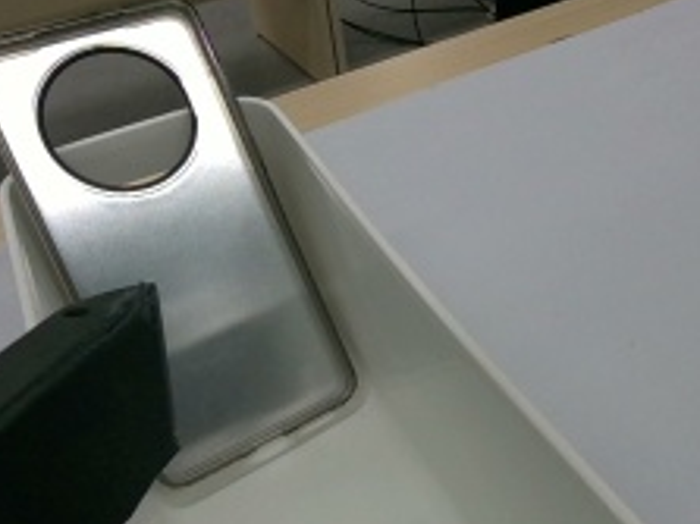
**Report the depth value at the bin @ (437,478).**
8.9 inches

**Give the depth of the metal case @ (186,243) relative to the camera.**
10.2 inches

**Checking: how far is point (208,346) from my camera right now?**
10.1 inches

